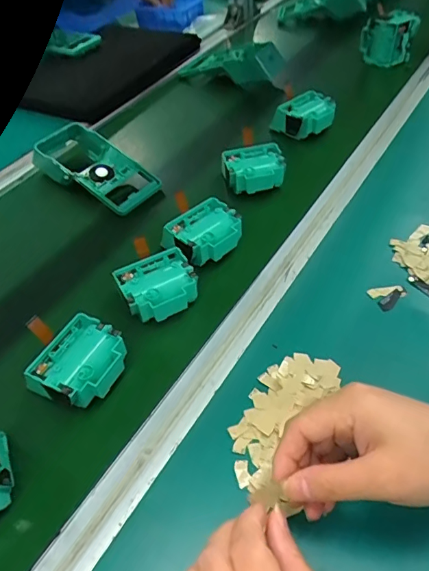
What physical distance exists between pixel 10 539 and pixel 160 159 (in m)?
0.630

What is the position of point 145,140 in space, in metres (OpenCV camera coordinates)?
(-0.123, -0.259, 0.819)

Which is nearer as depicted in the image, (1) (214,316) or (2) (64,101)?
(1) (214,316)

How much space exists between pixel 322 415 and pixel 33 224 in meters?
0.639

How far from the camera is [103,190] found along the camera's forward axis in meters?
0.602

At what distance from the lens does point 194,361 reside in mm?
430

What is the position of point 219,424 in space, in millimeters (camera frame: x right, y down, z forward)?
(4, 116, 381)

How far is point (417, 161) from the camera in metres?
0.660

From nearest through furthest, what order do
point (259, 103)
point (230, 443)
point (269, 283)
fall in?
point (230, 443)
point (269, 283)
point (259, 103)

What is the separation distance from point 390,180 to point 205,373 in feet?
1.223

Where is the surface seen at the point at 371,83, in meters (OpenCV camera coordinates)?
(0.282, -0.362, 0.821)

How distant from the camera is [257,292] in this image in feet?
1.569

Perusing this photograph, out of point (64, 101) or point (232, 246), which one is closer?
point (232, 246)

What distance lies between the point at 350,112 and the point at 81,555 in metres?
0.873

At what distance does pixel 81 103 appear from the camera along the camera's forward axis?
87.0 centimetres

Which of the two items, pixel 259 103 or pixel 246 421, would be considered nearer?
pixel 246 421

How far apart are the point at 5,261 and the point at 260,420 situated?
60.2 cm

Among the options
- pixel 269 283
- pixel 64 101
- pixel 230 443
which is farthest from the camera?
pixel 64 101

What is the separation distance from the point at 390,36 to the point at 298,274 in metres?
0.484

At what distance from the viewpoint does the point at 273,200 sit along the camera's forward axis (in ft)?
1.963

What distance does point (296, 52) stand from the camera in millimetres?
964

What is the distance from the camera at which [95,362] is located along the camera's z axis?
1.298 feet

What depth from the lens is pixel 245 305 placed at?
1.531 feet
